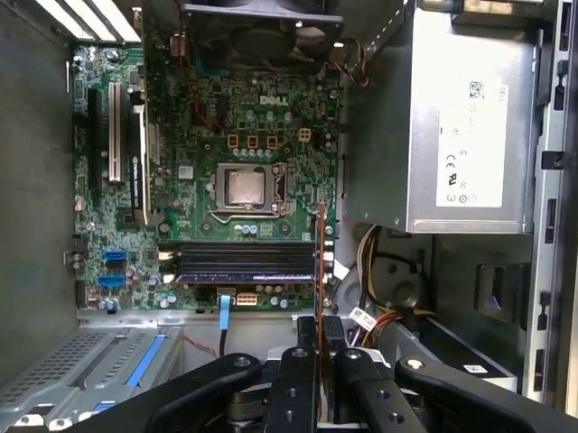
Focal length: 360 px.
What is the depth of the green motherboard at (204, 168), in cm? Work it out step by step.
Real size ≈ 24.3 cm
Edges: (75, 165), (336, 172)
Size in pixels = sqrt((336 - 75)^2 + (172 - 165)^2) = 261 px
Distance = focal length * real size / size in pixels = 360 * 24.3 / 261 = 33.5 cm
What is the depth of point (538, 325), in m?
0.216
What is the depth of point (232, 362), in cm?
10.8
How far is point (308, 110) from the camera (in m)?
0.342
